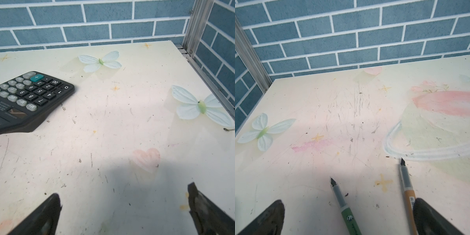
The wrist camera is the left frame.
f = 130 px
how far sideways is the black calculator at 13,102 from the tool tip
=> I'd say 17.0 cm left.
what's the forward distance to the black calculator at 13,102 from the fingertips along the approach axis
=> About 14.0 cm along the axis.
